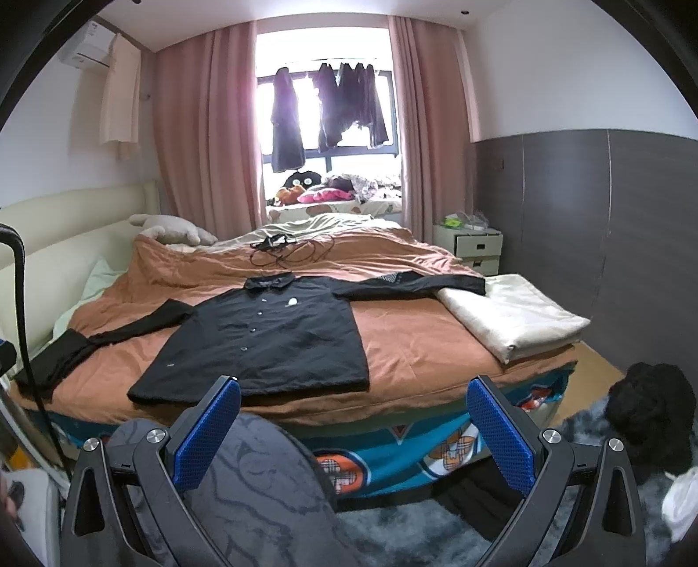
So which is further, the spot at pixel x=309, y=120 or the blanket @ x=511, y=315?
Looks like the spot at pixel x=309, y=120.

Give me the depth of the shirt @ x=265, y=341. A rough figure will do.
Roughly 2 ft from the viewpoint.

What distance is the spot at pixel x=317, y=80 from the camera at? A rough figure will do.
Around 7 ft.

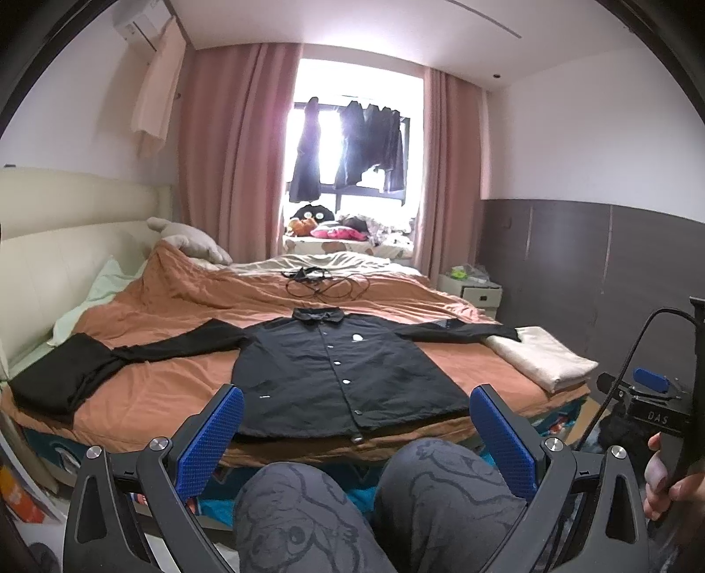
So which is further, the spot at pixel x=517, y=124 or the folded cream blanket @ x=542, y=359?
Looks like the spot at pixel x=517, y=124.

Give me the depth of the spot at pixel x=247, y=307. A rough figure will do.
Roughly 4 ft from the viewpoint.

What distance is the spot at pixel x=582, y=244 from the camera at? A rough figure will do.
Around 4 ft.

